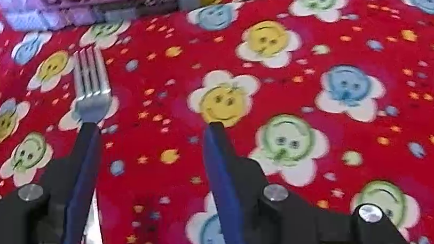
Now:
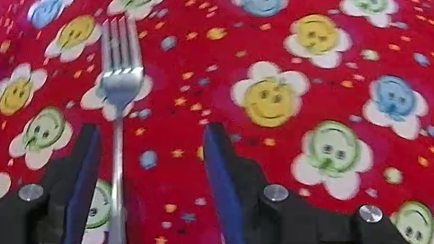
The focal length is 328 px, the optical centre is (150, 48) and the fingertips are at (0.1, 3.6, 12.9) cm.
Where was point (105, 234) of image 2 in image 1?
[84, 237]
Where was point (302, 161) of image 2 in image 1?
[257, 154]
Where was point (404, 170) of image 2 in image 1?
[364, 151]
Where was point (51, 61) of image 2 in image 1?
[33, 93]
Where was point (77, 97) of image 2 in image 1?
[55, 121]
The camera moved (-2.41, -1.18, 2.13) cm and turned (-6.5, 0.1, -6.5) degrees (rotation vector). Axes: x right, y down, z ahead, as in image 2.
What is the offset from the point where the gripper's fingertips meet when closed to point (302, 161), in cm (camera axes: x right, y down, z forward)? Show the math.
In image 1: (257, 154)
Lens distortion: too large to triangulate
Depth by eye ≈ 13.7 cm
Right of the camera ≈ 7.2 cm
Down from the camera ≈ 5.4 cm
Offset = (right, down, depth) - fingertips = (7.2, 5.4, 13.7) - (0.1, 3.6, 12.9) = (7.1, 1.8, 0.8) cm
If I closed now, would that point be between the fingertips? no
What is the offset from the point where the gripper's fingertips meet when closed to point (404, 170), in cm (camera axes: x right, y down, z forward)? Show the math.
In image 1: (364, 151)
Lens distortion: too large to triangulate
Depth by eye ≈ 11.6 cm
Right of the camera ≈ 12.4 cm
Down from the camera ≈ 5.9 cm
Offset = (right, down, depth) - fingertips = (12.4, 5.9, 11.6) - (0.1, 3.6, 12.9) = (12.3, 2.3, -1.3) cm
If I closed now, would that point be between the fingertips? no
